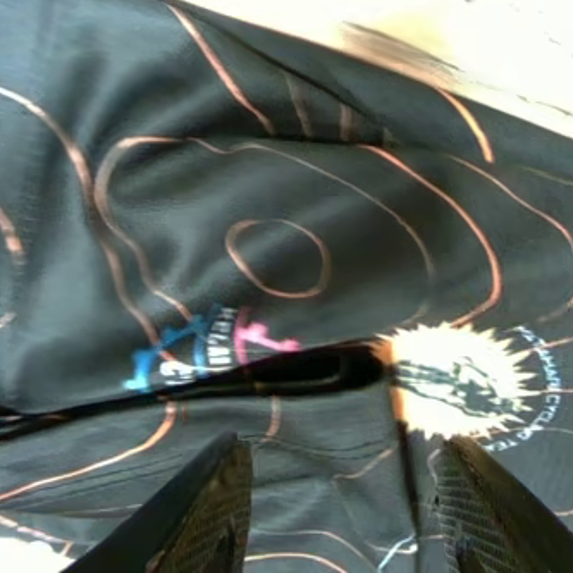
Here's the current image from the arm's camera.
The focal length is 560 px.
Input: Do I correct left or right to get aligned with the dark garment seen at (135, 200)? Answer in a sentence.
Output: To line up with the dark garment seen at (135, 200), the gripper must shift left.
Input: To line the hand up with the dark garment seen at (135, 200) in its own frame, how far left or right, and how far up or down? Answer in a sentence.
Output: In the end effector's frame, pointing the fingers straight at the dark garment seen at (135, 200) calls for a shift of 4.4 cm left and 3.4 cm up.
